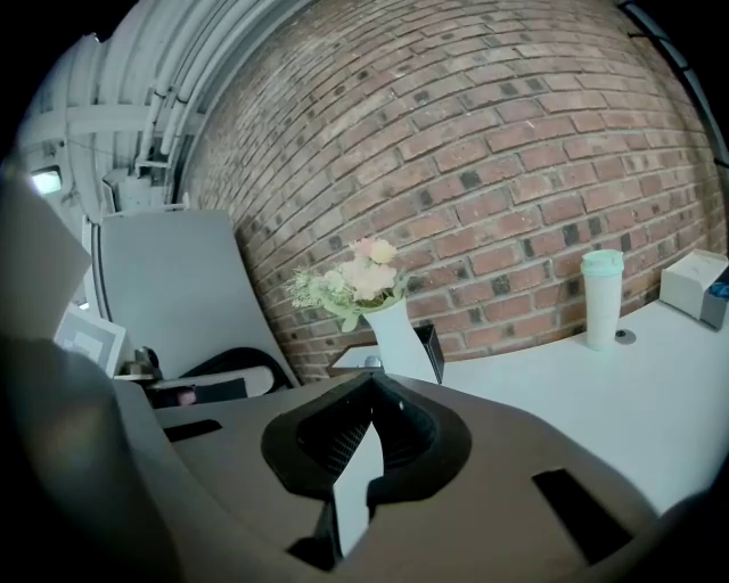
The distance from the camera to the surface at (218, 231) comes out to 514 millimetres.
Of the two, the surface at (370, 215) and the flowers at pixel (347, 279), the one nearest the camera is the flowers at pixel (347, 279).
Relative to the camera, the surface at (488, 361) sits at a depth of 355 millimetres.
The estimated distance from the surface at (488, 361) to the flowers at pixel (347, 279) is 386 millimetres.
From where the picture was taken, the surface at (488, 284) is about 339 millimetres away.
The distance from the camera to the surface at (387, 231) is 401 millimetres.
